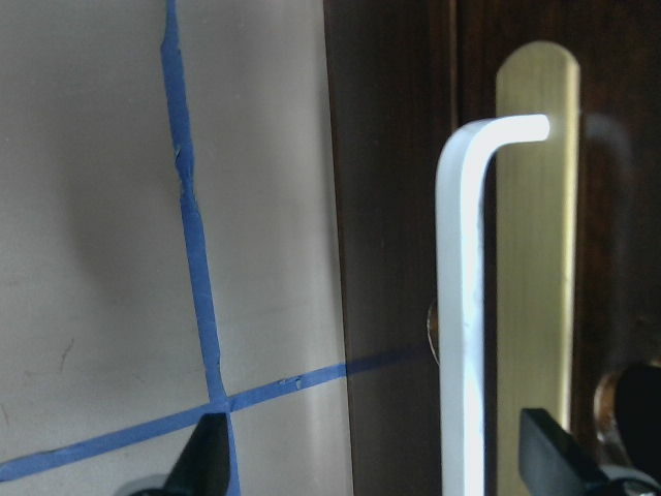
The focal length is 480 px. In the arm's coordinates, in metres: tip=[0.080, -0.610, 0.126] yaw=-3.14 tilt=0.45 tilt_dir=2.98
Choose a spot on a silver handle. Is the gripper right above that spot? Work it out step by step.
Silver handle: at (462, 310)
Spot straight below the gripper: (258, 314)
Error right in the image ≈ 0.018 m
Error up in the image ≈ 0.042 m
Image right, in the arm's axes = (cos(yaw), sin(yaw)) = (cos(-3.14), sin(-3.14)) = (-1.000, -0.002)
Image up, in the arm's axes = (-sin(yaw), cos(yaw)) = (0.002, -1.000)
Move = error right × image right + error up × image up = 0.018 × (-1.000, -0.002) + 0.042 × (0.002, -1.000) = (-0.018, -0.042) m
Goal = tip + move = (0.080, -0.610) + (-0.018, -0.042) = (0.062, -0.652) m
Distance to move = √((-0.018)² + (-0.042)²) = 0.046 m
Lined up (within 0.02 m)? 0.046 ≥ 0.02, so no
